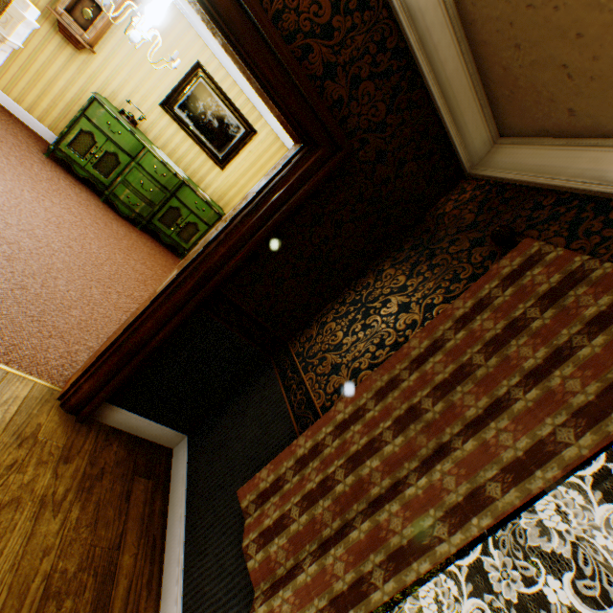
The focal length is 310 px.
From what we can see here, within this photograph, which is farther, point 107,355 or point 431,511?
point 107,355

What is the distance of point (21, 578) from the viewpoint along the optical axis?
1.33m

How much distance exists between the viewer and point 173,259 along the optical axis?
5609mm

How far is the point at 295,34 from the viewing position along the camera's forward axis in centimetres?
148

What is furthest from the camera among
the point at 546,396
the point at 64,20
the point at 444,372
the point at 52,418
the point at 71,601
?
the point at 64,20

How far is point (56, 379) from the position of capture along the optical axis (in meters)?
2.12

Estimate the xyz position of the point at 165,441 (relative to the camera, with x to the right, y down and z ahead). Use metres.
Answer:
(-1.11, 1.05, 2.40)

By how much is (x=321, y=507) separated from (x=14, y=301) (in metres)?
2.65

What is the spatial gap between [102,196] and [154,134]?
146 centimetres

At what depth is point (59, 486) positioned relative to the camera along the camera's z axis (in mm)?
1682

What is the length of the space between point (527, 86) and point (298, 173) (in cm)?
121

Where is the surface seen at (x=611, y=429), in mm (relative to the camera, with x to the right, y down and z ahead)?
(854, 345, 858)

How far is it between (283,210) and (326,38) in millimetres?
845

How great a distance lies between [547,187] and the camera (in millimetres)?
1602

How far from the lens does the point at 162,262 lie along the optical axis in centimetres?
507

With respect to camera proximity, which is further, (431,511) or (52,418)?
(52,418)

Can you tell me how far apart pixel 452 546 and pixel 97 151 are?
610 centimetres

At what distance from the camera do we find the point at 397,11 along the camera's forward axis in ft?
4.99

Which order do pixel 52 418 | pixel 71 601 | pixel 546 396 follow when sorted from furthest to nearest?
pixel 52 418, pixel 71 601, pixel 546 396

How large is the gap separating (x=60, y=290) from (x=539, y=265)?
11.6 feet

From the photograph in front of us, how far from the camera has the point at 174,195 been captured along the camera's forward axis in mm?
5293

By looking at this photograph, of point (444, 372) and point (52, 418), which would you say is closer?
point (444, 372)

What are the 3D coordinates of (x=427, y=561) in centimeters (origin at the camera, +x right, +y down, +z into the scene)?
(37, 79, 95)
